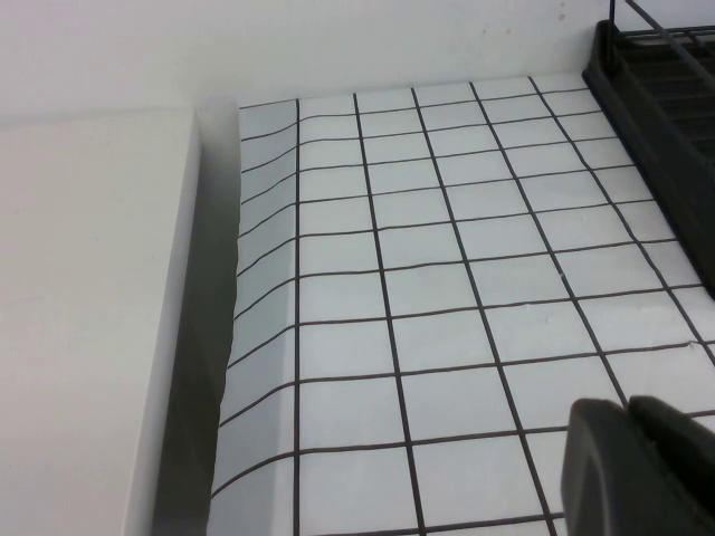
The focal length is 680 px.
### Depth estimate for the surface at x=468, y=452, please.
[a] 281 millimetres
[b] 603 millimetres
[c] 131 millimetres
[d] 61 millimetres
a

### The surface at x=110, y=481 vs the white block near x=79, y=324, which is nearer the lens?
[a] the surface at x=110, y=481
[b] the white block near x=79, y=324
a

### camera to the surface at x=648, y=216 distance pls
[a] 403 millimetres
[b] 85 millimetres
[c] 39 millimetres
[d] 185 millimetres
a

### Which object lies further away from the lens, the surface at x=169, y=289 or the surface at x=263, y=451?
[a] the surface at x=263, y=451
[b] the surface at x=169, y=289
b

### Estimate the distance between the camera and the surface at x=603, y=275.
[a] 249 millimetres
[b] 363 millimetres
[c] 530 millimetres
b

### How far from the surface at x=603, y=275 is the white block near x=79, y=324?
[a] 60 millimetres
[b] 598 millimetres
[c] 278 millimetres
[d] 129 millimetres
c

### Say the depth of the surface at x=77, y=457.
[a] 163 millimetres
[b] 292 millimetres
b

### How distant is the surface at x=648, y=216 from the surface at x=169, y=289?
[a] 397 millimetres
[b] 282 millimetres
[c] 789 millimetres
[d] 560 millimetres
b

